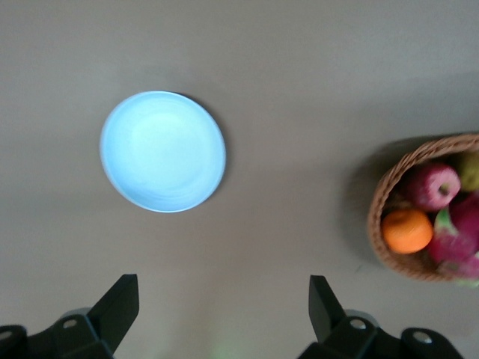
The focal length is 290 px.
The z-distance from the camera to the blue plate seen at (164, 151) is 48 centimetres.
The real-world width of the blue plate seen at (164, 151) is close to 20 centimetres.
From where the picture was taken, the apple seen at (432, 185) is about 41 centimetres away.
